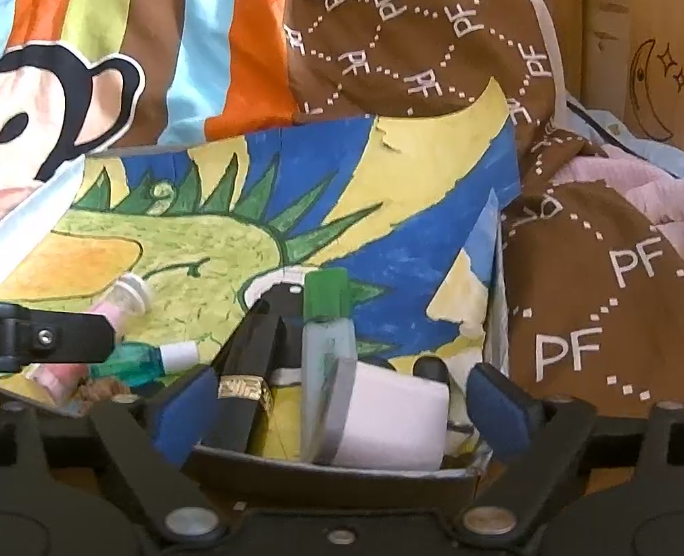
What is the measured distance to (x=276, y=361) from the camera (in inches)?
9.78

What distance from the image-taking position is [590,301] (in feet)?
0.803

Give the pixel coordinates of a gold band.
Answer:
[243, 388]

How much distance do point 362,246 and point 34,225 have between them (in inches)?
12.54

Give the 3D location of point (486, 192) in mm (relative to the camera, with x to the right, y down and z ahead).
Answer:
(98, -58, 338)

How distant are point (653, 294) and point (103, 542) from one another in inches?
10.42

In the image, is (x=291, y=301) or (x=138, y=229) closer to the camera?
(x=291, y=301)

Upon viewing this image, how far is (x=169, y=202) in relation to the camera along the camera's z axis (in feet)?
1.373

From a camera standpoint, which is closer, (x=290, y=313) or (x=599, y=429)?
(x=599, y=429)

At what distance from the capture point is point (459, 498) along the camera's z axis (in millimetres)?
147

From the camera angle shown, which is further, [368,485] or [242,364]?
[242,364]

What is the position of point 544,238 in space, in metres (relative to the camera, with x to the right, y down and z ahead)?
(0.124, -0.024, 0.297)

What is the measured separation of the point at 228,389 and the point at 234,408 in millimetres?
14

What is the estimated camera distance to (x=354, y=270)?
304 mm

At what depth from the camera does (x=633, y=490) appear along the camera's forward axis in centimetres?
5.9

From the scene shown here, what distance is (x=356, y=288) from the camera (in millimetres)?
291

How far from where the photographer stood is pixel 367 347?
252mm

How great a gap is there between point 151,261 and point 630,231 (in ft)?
1.086
